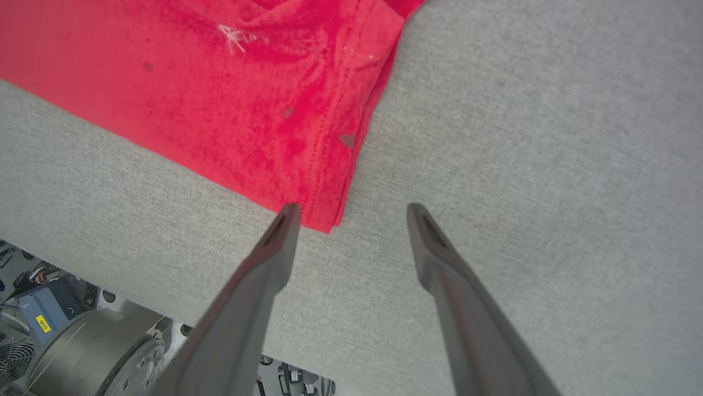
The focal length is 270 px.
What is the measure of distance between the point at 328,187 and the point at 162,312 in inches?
6.80

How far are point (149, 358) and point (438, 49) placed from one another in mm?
527

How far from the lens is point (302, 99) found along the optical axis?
13.2 cm

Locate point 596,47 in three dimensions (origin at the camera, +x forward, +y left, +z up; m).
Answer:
(0.129, -0.125, 0.075)

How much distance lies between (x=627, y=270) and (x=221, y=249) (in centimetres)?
25.0

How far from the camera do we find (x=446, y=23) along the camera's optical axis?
12.8cm

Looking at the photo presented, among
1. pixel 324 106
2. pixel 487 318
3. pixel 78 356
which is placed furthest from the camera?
pixel 78 356

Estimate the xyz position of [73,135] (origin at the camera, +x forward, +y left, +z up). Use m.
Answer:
(0.152, 0.164, 0.036)

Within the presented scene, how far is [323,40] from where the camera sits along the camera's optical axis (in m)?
0.121

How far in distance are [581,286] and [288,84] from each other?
0.679ft

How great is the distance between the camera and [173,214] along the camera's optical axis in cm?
16.1

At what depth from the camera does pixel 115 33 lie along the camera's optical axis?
0.133m

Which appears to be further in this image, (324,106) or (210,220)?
(210,220)

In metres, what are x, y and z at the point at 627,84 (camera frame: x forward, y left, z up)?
(0.132, -0.145, 0.058)

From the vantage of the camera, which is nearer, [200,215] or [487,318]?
[487,318]

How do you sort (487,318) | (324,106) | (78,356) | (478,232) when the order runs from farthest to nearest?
(78,356) > (478,232) > (324,106) > (487,318)

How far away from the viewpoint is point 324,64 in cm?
12.6

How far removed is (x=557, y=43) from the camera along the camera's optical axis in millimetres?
129

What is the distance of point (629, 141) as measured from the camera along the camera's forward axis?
0.138 metres

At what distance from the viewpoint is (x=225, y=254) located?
6.57 inches

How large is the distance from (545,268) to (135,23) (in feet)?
0.861

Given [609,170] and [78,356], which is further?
[78,356]
